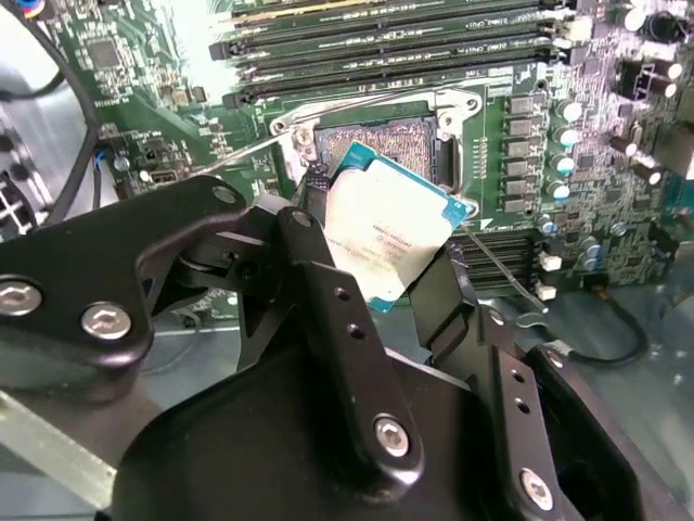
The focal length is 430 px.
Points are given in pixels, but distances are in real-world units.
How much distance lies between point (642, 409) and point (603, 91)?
0.147 meters

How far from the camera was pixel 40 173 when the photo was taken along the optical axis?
0.811 feet

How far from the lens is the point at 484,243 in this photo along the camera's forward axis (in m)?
0.243

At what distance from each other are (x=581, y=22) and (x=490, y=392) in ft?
0.528

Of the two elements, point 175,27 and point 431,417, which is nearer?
point 431,417

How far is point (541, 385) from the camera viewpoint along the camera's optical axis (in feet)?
0.351

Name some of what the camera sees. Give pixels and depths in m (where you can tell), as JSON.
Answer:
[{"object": "open socket", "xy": [380, 142]}, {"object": "cpu", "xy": [389, 223], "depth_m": 0.142}]

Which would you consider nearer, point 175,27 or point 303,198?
point 303,198

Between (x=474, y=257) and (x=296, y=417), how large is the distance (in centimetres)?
20.2

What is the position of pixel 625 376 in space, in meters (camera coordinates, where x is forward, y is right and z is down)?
(0.208, 0.137, 0.057)

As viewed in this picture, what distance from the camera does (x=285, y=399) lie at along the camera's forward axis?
0.067m

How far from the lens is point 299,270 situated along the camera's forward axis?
3.53 inches

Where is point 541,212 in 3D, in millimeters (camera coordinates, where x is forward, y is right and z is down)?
(234, 107, -25)

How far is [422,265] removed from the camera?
0.151 m

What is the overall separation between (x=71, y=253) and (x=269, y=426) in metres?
0.042

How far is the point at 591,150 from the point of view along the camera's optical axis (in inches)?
8.46

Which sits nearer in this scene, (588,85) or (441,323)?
(441,323)

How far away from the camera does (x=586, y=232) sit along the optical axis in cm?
24.0
